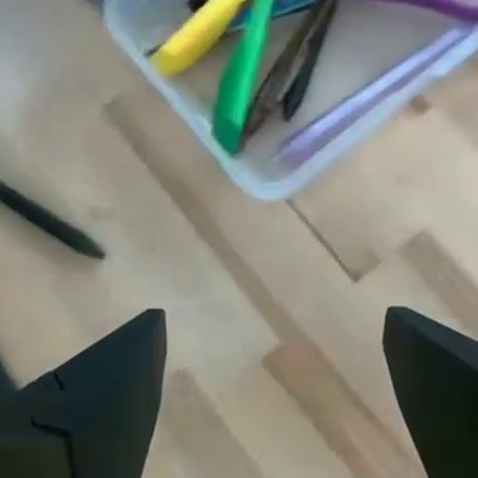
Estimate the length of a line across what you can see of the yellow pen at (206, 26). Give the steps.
Physical size ≈ 1.7 cm
Edges: (193, 13), (218, 38)
Apparent size = √((218 − 193)² + (38 − 13)²) = 35 px
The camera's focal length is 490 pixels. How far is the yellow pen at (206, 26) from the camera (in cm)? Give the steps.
Distance = focal length × physical size ÷ apparent size = 490 × 1.7 ÷ 35 = 23.8 cm
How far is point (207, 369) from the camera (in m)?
0.23
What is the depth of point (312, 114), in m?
0.24
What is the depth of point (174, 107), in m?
0.25
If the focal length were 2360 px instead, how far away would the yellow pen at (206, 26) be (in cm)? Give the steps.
Distance = focal length × physical size ÷ apparent size = 2360 × 1.7 ÷ 35 = 114.6 cm
